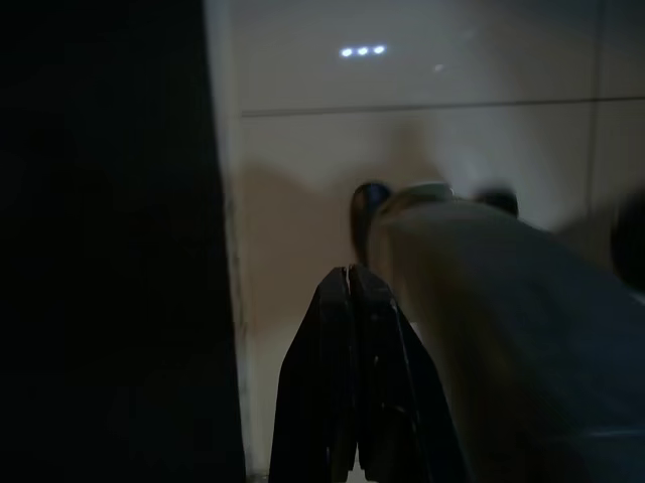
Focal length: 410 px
Check: the point at (407, 138) nearer than 1 m to camera? Write 1 for yes and 0 for no.
Answer:
1
please estimate depth for the point at (381, 331)
Answer in metres. Leave out the unit.
Answer:
0.079
Tell me the distance between the camera and the point at (257, 302). Answer in metres. Leave out the unit.
Answer:
0.589
Of the point at (375, 303) and the point at (428, 128), which one is farther from the camera?
Answer:
point at (428, 128)
Please tell me the depth of the point at (233, 133) as seen from the camera. Answer in metres. Leave out the unit.
Answer:
0.531
